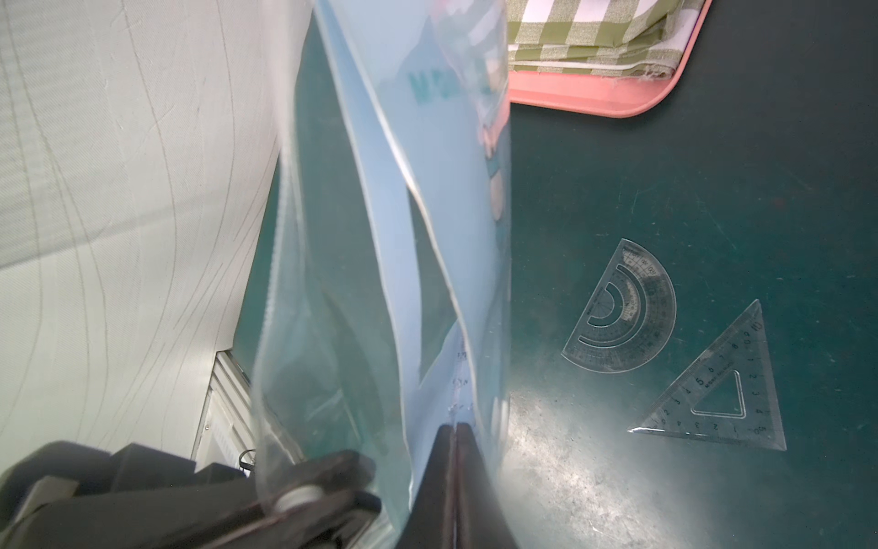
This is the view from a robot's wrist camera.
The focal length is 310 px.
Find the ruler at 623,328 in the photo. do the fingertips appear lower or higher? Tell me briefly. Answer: The fingertips are lower in the photo.
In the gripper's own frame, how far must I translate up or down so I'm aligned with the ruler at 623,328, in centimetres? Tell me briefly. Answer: Move 5.6 centimeters down.
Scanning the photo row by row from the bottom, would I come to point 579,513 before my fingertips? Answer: Yes.
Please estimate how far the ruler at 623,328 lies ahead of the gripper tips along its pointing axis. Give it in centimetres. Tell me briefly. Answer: 12.9 centimeters.
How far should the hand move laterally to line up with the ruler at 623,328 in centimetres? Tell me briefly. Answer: 13.1 centimeters to the right or so.
